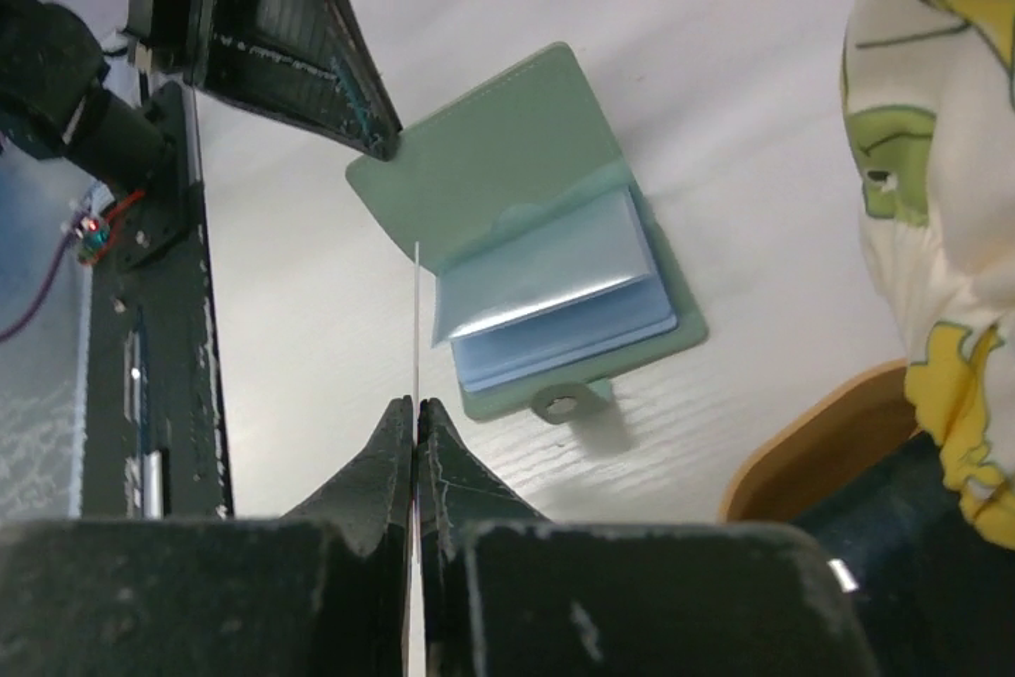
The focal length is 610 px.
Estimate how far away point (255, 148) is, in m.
0.446
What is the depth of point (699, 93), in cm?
28.0
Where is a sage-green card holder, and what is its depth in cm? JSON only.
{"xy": [506, 191], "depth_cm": 25.9}
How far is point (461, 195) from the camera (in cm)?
26.2
